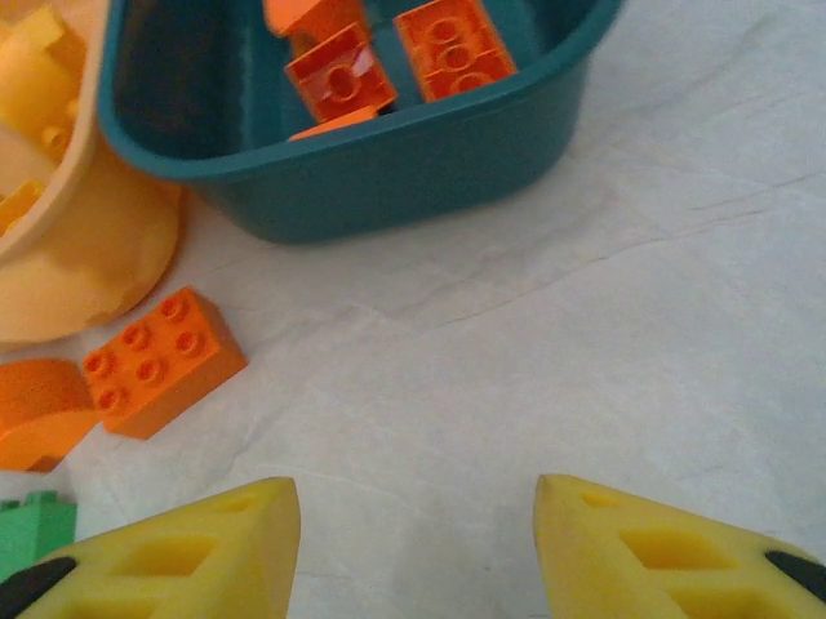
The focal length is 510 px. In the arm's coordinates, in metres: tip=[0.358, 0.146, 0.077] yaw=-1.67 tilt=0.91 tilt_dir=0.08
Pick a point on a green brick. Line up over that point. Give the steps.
Green brick: pixel (35, 528)
Going straight down, the gripper lands at: (463, 517)
Error right in the image: about -0.140 m
Error up in the image: about -0.002 m
Image right, in the arm's axes = (cos(yaw), sin(yaw)) = (cos(-1.67), sin(-1.67)) = (-0.099, -0.995)
Image up, in the arm's axes = (-sin(yaw), cos(yaw)) = (0.995, -0.099)
Move = error right * image right + error up * image up = -0.140 * (-0.099, -0.995) + (-0.002) * (0.995, -0.099) = (0.012, 0.139) m
Target = tip + move = (0.358, 0.146) + (0.012, 0.139) = (0.370, 0.285) m
Distance to move = sqrt(0.012^2 + 0.139^2) = 0.140 m
Lined up before the move (within 0.02 m)? 0.140 >= 0.02, so no
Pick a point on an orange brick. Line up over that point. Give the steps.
Orange brick: pixel (173, 355)
Going straight down, the gripper lands at: (463, 517)
Error right in the image: about -0.094 m
Error up in the image: about 0.052 m
Image right, in the arm's axes = (cos(yaw), sin(yaw)) = (cos(-1.67), sin(-1.67)) = (-0.099, -0.995)
Image up, in the arm's axes = (-sin(yaw), cos(yaw)) = (0.995, -0.099)
Move = error right * image right + error up * image up = -0.094 * (-0.099, -0.995) + 0.052 * (0.995, -0.099) = (0.061, 0.088) m
Target = tip + move = (0.358, 0.146) + (0.061, 0.088) = (0.419, 0.234) m
Distance to move = sqrt(0.061^2 + 0.088^2) = 0.107 m
Lined up before the move (within 0.02 m)? 0.107 >= 0.02, so no
